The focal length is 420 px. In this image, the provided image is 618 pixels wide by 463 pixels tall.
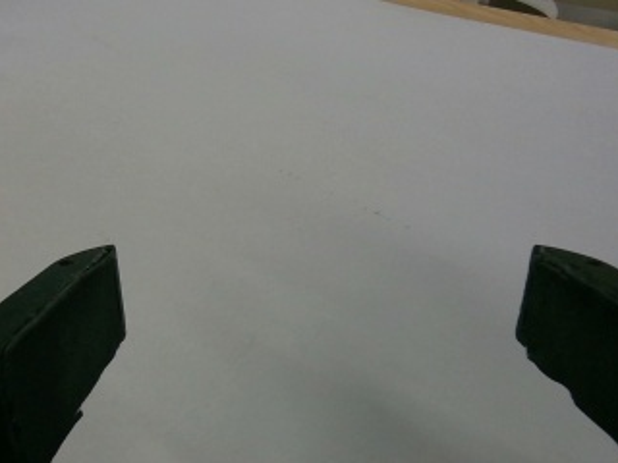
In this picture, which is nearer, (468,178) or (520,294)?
(520,294)

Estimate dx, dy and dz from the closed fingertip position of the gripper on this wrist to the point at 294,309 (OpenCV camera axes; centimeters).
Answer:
(-0.7, 2.2, 4.2)

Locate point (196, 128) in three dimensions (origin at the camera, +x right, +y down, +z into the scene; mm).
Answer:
(-62, -57, 226)

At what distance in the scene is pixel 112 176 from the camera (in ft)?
0.647

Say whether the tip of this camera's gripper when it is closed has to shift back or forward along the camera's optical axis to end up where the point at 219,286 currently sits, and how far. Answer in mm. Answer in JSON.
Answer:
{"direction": "forward", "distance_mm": 47}

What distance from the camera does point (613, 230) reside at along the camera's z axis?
7.50 inches

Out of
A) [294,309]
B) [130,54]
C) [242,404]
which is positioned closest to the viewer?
[242,404]

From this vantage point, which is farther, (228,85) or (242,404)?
(228,85)

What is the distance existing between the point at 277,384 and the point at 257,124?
14.6 centimetres

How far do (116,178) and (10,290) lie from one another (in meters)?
0.069

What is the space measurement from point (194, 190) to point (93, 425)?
106mm

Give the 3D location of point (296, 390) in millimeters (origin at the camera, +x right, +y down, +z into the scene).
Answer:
(-4, 51, 135)

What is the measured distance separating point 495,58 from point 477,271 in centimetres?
19.1

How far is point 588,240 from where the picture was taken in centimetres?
18.6

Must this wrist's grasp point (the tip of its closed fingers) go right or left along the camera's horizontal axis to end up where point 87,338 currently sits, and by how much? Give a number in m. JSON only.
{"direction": "left", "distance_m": 0.040}

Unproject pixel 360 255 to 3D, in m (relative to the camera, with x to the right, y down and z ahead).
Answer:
(0.020, 0.010, 0.173)

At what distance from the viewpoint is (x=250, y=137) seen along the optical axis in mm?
222

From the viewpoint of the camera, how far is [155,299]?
0.504 feet

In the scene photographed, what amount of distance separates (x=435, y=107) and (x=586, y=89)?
10.2cm

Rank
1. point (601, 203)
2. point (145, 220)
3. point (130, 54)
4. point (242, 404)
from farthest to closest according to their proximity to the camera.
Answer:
point (130, 54) > point (601, 203) > point (145, 220) > point (242, 404)

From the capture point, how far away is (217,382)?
13.5 cm

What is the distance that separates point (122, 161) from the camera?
0.672 feet

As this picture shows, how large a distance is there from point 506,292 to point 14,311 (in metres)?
0.160

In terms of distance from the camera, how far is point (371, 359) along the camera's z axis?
0.144m

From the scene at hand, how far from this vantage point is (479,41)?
0.312 metres

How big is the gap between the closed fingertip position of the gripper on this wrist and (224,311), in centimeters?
5.6

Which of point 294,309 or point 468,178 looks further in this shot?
point 468,178
